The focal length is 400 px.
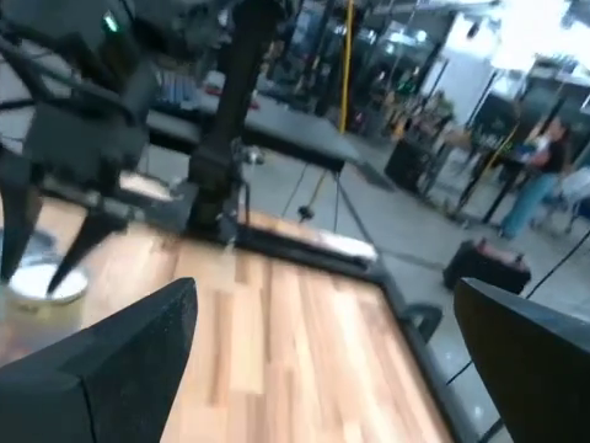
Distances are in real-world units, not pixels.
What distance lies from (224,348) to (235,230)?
0.27 meters

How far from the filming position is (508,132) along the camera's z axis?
4216mm

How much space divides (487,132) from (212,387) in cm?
455.5

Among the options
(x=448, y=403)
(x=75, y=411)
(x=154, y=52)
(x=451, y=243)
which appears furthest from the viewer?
(x=451, y=243)

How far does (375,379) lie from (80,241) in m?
0.43

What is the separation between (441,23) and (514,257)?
3.13 m

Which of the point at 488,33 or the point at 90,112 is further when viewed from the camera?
the point at 488,33

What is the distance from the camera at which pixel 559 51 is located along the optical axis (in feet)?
15.05

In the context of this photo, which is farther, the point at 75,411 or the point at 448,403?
the point at 448,403

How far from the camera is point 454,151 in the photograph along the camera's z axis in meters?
4.80

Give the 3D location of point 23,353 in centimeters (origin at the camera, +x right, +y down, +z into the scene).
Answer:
(-24.8, 12.1, 35.9)

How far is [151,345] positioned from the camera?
0.08m

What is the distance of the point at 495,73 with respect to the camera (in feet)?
15.49

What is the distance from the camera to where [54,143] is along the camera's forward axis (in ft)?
0.86

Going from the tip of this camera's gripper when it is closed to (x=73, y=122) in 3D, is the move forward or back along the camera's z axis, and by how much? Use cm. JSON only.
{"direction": "forward", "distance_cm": 15.4}

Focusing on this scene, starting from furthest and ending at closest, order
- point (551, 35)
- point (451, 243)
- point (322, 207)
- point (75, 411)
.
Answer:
point (551, 35)
point (451, 243)
point (322, 207)
point (75, 411)

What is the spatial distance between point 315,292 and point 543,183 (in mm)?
4466

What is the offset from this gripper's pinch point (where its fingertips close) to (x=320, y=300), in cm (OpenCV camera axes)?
(3.2, 11.6, 56.8)

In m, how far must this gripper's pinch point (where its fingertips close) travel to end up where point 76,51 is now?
0.25

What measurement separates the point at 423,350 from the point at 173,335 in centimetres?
62.6

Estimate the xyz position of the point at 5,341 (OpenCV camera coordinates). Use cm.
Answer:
(-28.7, 11.9, 39.0)

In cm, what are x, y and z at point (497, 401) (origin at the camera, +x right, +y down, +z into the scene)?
(4.6, 4.1, 8.9)

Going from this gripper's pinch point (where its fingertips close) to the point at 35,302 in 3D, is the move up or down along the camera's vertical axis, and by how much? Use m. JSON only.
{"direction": "down", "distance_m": 0.049}

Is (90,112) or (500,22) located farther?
(500,22)

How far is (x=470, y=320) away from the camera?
0.10 m

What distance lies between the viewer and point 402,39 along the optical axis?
4.81 metres

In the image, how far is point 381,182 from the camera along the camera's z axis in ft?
16.62
